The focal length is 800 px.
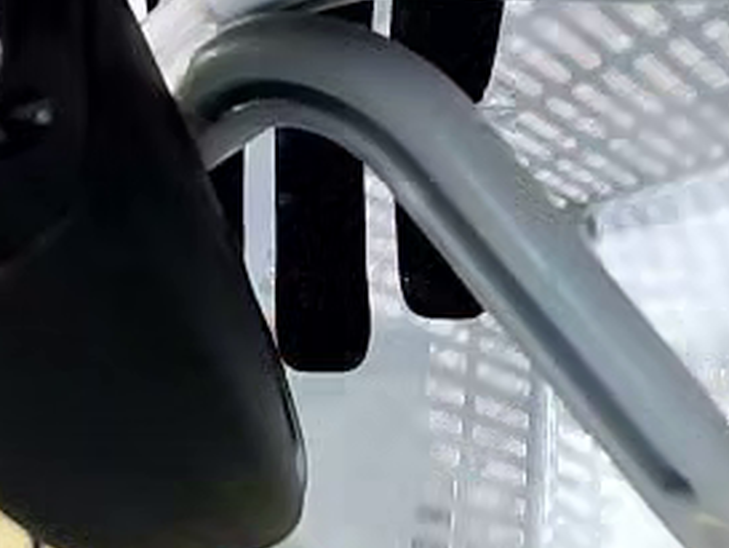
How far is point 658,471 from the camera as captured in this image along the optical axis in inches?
3.53

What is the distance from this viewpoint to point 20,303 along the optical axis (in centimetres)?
5.8

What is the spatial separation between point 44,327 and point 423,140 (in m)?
0.041

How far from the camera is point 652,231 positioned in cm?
37.9

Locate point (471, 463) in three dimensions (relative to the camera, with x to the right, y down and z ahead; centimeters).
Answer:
(4.5, 8.1, 36.6)

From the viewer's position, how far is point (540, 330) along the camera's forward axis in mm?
84

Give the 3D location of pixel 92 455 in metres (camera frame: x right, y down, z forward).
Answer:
(-0.025, 0.017, 0.073)

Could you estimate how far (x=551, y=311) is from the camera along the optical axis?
83 mm

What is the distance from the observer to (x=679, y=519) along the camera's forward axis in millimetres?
93

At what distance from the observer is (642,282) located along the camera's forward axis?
365 mm

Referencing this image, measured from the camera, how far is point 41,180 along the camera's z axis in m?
0.053

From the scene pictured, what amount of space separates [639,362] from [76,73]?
0.062 m

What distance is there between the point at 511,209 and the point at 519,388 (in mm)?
341

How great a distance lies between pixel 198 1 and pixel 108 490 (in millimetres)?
54

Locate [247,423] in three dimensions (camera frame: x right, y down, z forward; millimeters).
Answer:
(-12, 15, 79)

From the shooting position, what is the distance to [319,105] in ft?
0.269
